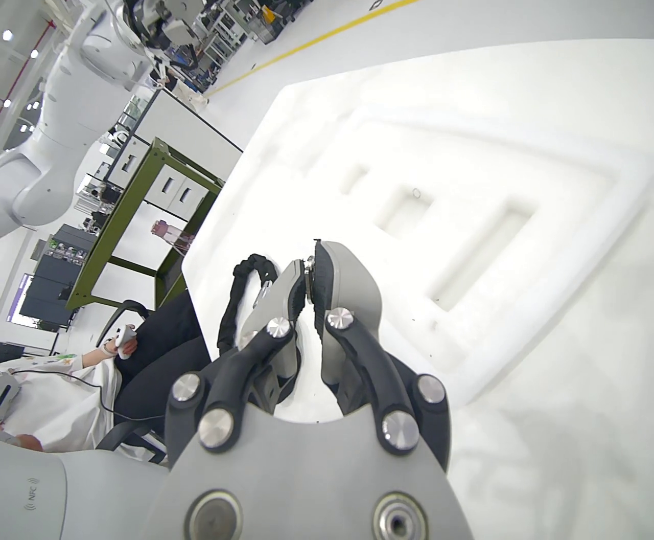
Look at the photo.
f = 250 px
Operator: What's the distance from my viewpoint to point <202, 414>? Reply in plain English.
Robot: It's about 65 millimeters away.
Operator: Assess if point <498, 218> is at a larger distance from the camera than point <407, 106>.
Robot: No
Operator: How far is point <440, 147> from me, looking through this camera? Reply in plain English.
Robot: Somewhere near 239 millimeters.
Operator: Tell me the distance between the camera and point <454, 464>. Reply in plain English.
Robot: About 174 millimeters.
Operator: For point <468, 455> and point <247, 77>, which is farther from the camera? Reply in plain English.
Robot: Point <247, 77> is the more distant one.
